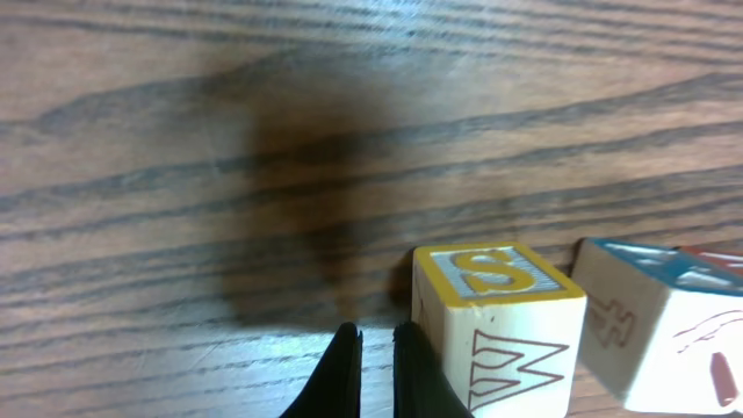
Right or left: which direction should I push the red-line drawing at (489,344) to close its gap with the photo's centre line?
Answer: left
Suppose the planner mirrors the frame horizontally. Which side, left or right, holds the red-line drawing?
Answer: left
